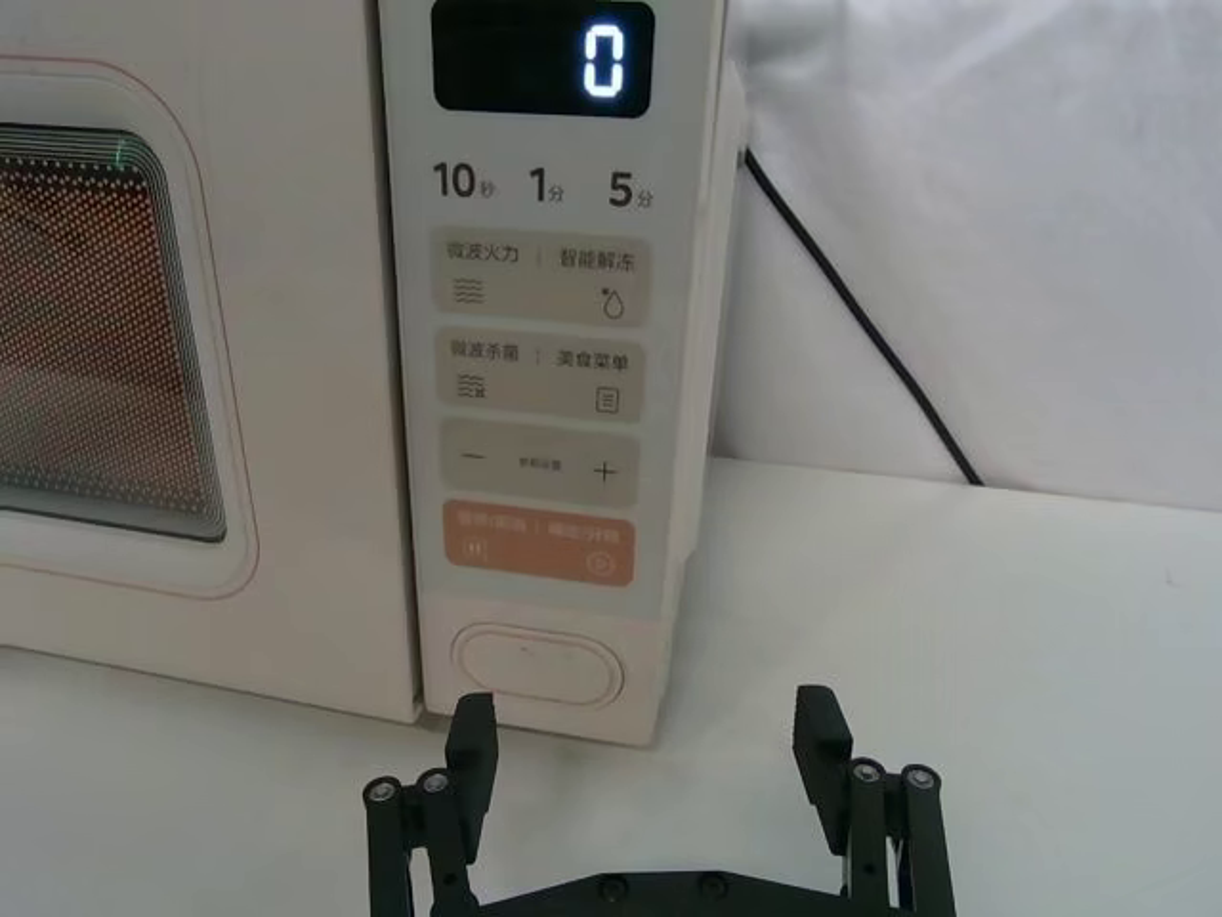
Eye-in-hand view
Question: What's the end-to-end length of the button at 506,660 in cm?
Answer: 5.6

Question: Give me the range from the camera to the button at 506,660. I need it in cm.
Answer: 24.3

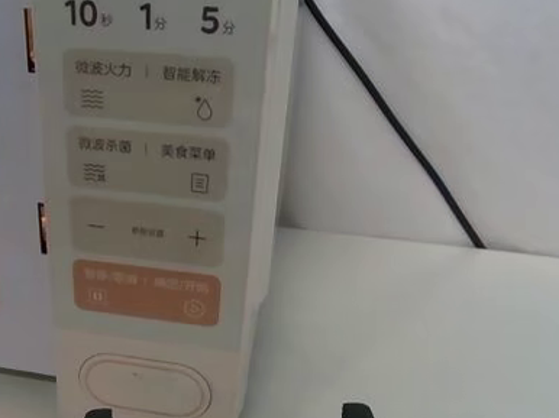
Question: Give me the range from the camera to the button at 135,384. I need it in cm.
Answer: 24.0

